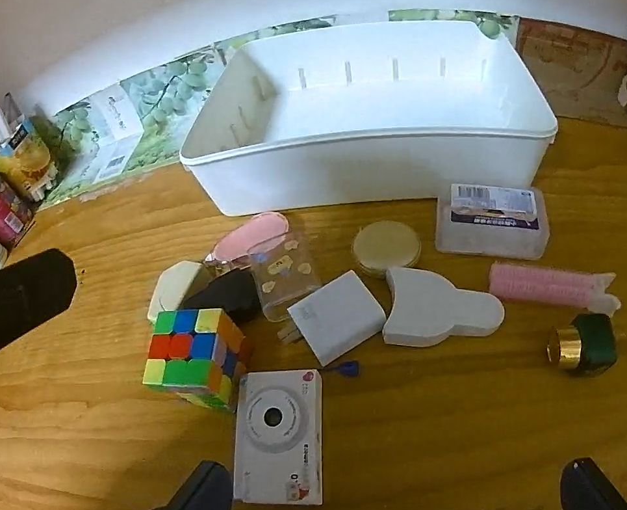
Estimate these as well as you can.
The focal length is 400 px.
The range from the camera to the point at <209, 321> is 26.2 centimetres.
The nearer to the camera, of the point at <147, 105> and the point at <327, 32>, is the point at <327, 32>.
The point at <136, 326> and the point at <168, 359> differ in depth, and the closer of them is the point at <168, 359>.
Seen from the camera, the point at <524, 149> lies at a depth of 27.9 centimetres.
